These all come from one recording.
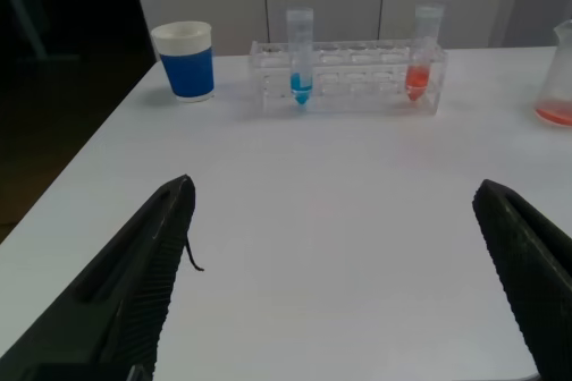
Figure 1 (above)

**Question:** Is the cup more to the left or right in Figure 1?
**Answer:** left

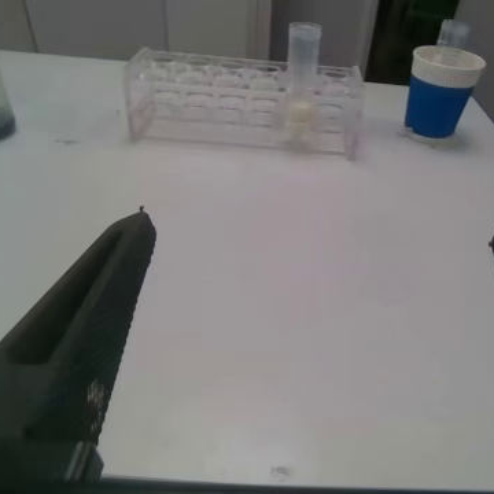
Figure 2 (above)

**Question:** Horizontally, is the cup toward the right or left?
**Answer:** right

